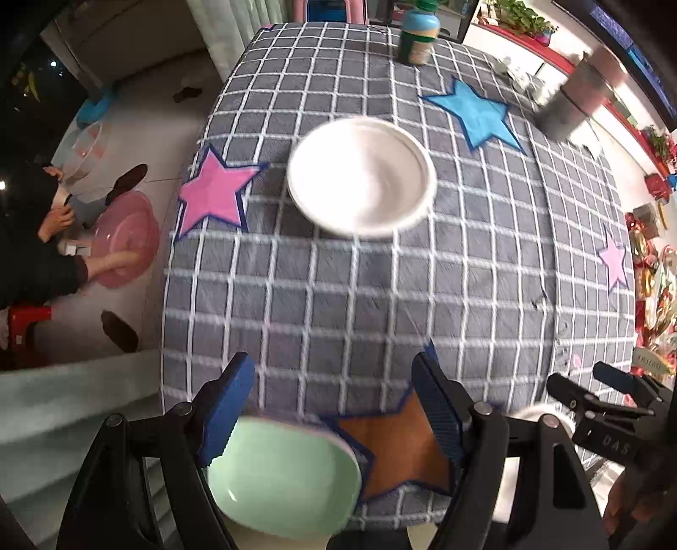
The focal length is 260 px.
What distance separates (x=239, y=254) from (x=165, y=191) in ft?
2.960

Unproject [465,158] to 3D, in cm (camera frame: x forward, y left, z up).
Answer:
(25.9, -16.1, 15.7)

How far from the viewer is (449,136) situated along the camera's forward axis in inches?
10.35

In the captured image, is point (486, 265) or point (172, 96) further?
point (172, 96)

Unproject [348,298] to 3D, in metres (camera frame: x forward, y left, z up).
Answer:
(0.239, -0.014, -0.010)

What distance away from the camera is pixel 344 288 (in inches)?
9.46

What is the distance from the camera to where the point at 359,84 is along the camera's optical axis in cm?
27.3

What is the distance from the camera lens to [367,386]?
0.747 ft

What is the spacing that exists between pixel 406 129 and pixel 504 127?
17.2 centimetres

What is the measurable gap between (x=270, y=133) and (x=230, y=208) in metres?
0.104

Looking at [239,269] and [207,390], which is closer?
[207,390]

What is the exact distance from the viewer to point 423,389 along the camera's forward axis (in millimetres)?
95

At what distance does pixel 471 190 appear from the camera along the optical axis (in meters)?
0.254

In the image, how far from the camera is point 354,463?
0.184 m

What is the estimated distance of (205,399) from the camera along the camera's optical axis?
0.247 ft

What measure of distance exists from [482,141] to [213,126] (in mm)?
351

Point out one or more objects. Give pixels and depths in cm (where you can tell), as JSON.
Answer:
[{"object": "mint-green plate", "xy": [283, 478], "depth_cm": 19.6}, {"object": "grey checked tablecloth", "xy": [381, 296], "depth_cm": 23.9}, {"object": "white bowl", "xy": [361, 175]}, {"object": "grey metal cup", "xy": [576, 95]}, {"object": "jar", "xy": [417, 36]}]

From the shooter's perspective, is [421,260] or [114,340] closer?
[421,260]
